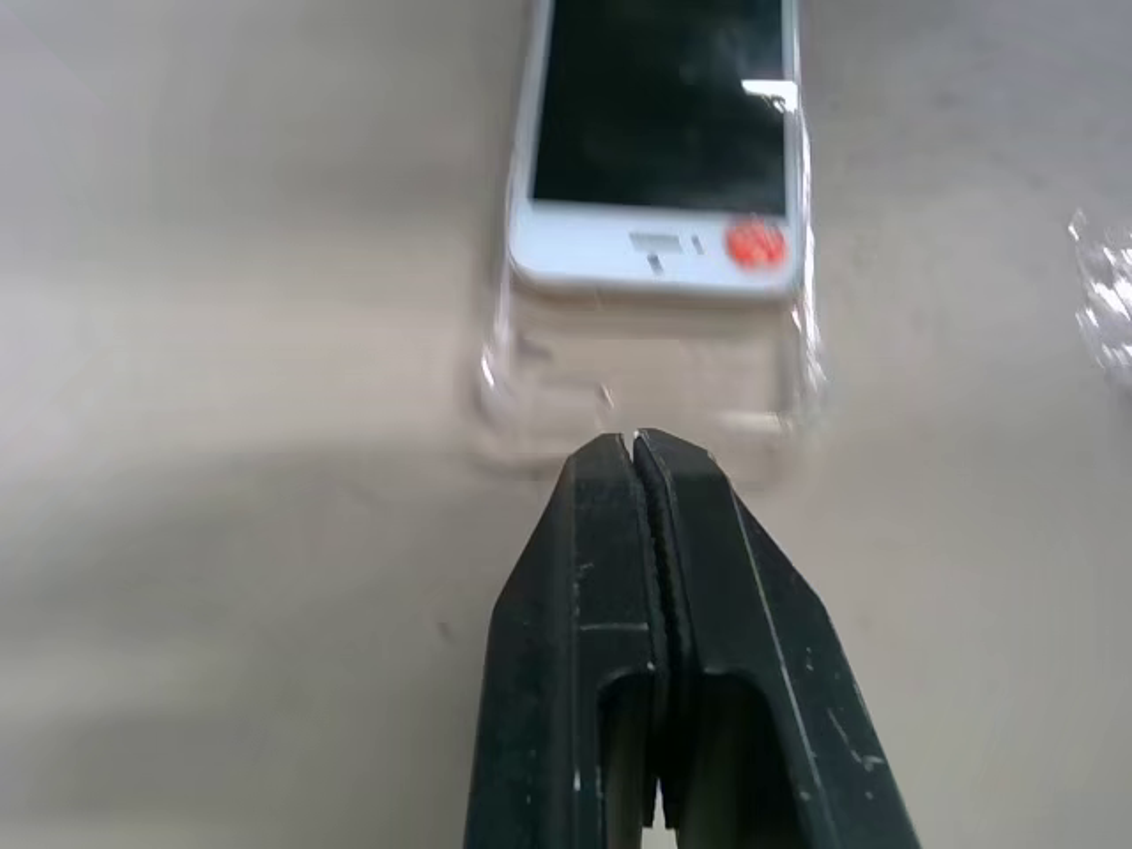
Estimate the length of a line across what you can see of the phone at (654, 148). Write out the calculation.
True size ~ 5.9 cm
Edge pixels: (513, 148), (805, 148)
Apparent size = 805 - 513 = 292 px
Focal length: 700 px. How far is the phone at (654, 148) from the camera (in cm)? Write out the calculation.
Distance from the camera = focal length * true size / apparent size = 700 * 5.9 / 292 = 14.1 cm
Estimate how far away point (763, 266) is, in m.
0.130
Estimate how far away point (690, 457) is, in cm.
8.4
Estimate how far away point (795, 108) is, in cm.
14.5
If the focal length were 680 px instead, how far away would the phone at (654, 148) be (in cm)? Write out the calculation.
Distance from the camera = focal length * true size / apparent size = 680 * 5.9 / 292 = 13.7 cm
